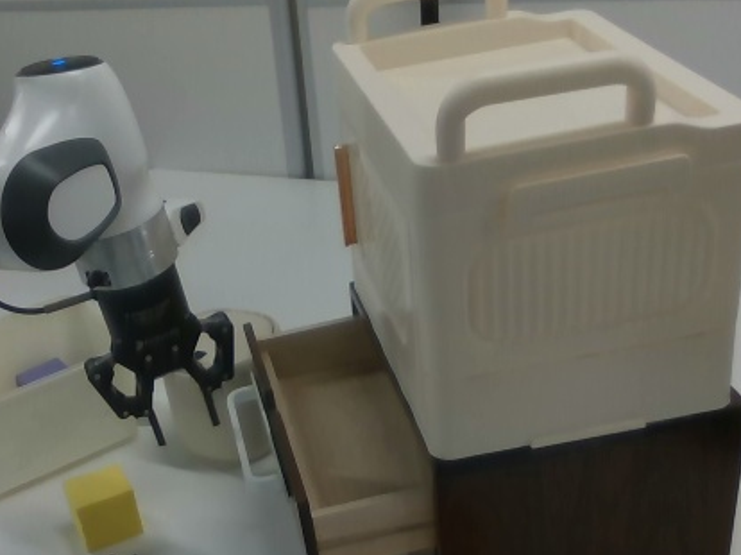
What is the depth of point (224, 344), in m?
0.99
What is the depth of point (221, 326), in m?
0.98
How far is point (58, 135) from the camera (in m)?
0.80
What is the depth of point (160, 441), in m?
1.02
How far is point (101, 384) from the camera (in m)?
0.97
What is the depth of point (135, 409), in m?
1.00
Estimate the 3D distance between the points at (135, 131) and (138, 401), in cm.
25.0
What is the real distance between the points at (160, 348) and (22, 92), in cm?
25.5
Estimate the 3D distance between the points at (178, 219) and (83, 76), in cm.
15.8
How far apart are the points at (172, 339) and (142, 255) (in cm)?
10.4
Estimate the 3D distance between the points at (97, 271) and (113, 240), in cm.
3.3
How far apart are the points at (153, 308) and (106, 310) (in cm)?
4.2
